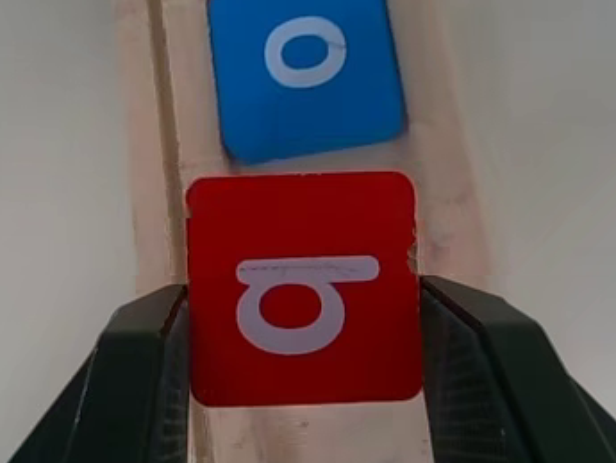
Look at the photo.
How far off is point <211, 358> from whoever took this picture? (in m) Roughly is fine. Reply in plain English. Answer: The distance between the lens and point <211, 358> is 0.10m.
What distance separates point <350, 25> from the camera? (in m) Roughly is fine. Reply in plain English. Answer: The z-distance from the camera to point <350, 25> is 0.12m.
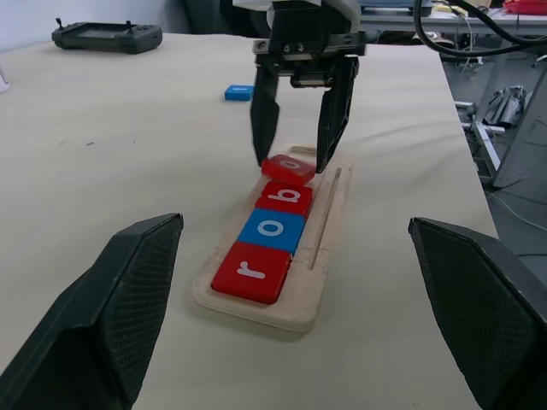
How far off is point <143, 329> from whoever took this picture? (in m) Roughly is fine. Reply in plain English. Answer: The distance between the lens and point <143, 329> is 0.07m.
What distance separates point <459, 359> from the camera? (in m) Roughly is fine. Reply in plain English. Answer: The z-distance from the camera to point <459, 359> is 0.08m.
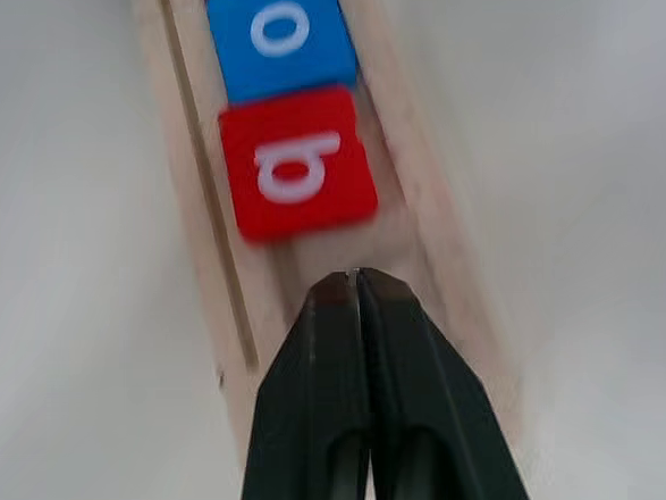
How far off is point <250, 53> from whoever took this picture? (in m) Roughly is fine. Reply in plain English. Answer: The distance between the lens and point <250, 53> is 0.11m.
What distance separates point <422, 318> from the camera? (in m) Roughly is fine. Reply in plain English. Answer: The z-distance from the camera to point <422, 318> is 0.07m.
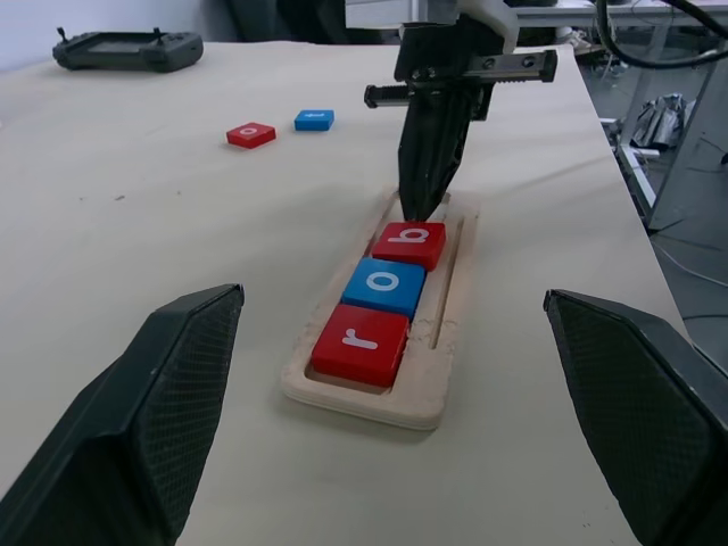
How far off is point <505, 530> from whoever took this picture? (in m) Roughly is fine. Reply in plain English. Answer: The distance between the lens and point <505, 530> is 0.11m.
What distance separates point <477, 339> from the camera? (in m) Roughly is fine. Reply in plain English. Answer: The z-distance from the camera to point <477, 339> is 0.17m.
